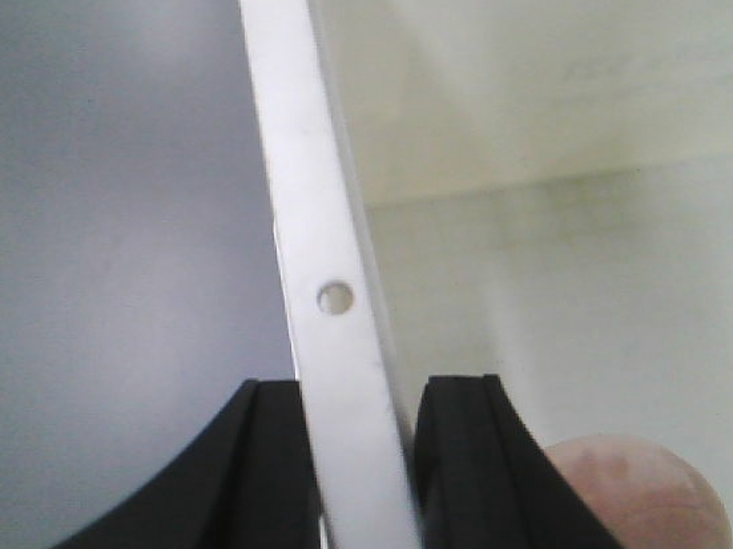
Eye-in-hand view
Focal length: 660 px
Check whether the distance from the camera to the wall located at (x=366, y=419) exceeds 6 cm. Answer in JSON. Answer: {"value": true}
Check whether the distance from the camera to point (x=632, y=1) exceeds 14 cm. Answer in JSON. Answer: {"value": true}
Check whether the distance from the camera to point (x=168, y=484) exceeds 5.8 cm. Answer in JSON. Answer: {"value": true}
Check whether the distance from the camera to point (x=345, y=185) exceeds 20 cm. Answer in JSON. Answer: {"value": false}
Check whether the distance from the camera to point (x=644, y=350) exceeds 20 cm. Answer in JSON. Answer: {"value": true}
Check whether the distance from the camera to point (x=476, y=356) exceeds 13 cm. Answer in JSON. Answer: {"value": true}
